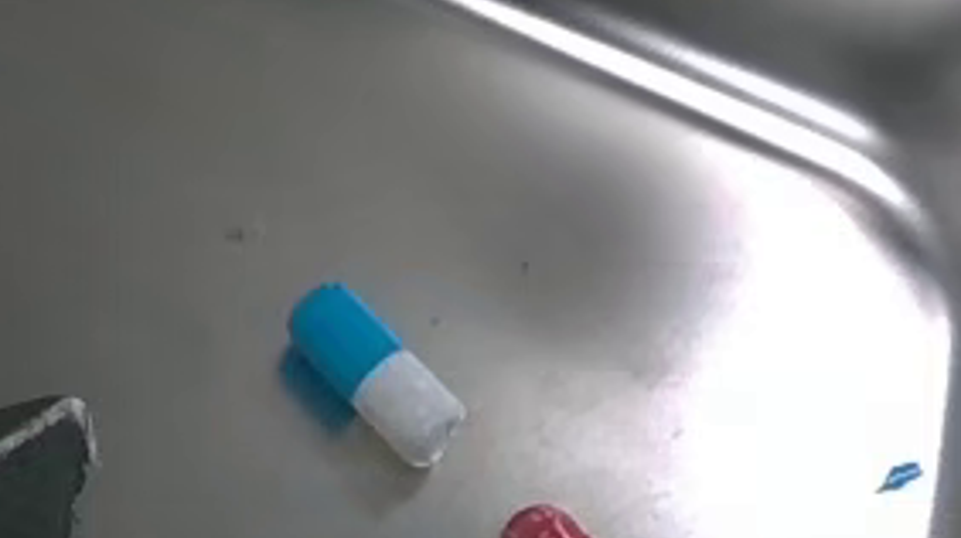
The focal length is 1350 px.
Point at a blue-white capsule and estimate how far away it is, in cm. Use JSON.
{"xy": [342, 335], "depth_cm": 12.1}
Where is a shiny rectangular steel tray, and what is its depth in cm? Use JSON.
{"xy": [744, 154], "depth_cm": 15.4}
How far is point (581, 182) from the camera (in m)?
0.146
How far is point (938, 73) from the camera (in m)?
0.154
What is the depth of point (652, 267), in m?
0.141
